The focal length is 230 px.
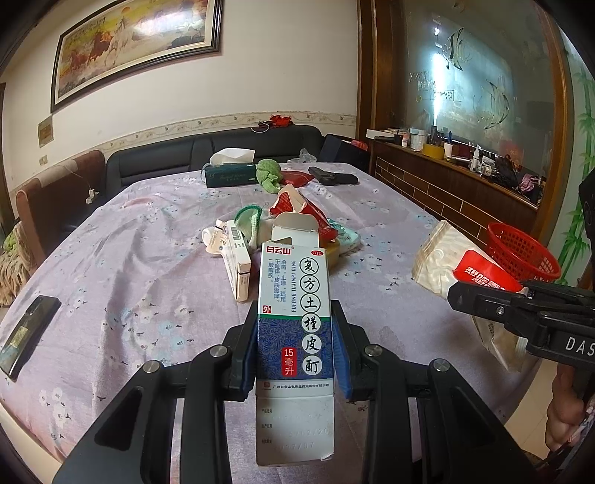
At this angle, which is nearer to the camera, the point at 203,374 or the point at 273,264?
the point at 203,374

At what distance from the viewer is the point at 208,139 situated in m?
1.471

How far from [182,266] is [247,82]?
5.895 ft

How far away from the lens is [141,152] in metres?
1.376

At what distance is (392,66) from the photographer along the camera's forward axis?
1096 mm

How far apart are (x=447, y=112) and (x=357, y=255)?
3.545 ft

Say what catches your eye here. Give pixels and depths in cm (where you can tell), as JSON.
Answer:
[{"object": "red plastic basket", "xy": [523, 255]}, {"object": "dark phone", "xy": [27, 335]}, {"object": "floral tablecloth", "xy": [141, 268], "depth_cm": 28.0}, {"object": "medicine carton", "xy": [294, 335], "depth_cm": 9.4}]

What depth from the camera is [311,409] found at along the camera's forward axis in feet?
0.255

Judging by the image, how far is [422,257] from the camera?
0.141 metres

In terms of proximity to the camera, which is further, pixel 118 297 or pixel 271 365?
pixel 118 297

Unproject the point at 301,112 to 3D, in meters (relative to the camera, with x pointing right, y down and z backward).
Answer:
(0.039, -1.126, -1.664)

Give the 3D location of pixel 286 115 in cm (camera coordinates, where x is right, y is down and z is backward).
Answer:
(-7.8, -108.7, -165.8)

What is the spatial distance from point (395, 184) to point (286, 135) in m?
0.905

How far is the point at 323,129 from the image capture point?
1.768m

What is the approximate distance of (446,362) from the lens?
0.207ft

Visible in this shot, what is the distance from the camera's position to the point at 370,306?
0.797ft

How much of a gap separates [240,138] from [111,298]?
1577mm
